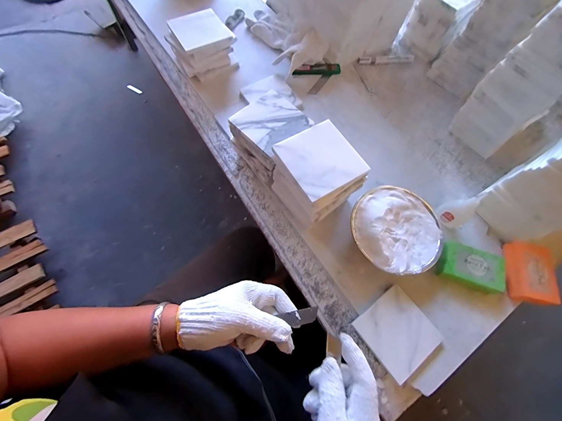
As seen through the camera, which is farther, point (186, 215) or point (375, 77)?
point (186, 215)

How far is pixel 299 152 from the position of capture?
362 millimetres

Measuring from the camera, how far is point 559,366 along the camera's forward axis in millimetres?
1144

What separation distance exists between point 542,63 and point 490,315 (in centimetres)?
41.0

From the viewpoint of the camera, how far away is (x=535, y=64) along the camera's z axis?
0.419 metres

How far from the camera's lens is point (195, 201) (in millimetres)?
1397

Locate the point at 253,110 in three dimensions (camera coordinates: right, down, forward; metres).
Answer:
(-0.046, -0.165, 0.431)

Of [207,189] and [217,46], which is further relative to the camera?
[207,189]

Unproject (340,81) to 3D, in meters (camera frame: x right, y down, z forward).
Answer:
(0.140, -0.305, 0.614)

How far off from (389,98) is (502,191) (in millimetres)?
319

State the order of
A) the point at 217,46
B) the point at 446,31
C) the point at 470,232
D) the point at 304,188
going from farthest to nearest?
the point at 446,31
the point at 217,46
the point at 470,232
the point at 304,188

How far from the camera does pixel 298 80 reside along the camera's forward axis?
0.605 m

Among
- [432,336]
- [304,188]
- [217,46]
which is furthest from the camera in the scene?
[217,46]

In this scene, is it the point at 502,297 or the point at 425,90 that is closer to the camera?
the point at 502,297

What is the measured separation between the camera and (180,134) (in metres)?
1.594

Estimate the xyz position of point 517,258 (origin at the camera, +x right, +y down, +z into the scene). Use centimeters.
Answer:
(40.7, 8.3, 44.9)

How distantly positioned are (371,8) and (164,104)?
146.9cm

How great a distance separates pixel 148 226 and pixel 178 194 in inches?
8.59

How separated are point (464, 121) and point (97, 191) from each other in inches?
64.62

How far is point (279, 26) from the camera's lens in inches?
26.06

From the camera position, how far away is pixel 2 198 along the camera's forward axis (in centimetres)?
124.6

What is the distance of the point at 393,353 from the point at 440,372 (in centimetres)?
7.5

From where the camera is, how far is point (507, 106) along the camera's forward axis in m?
0.472
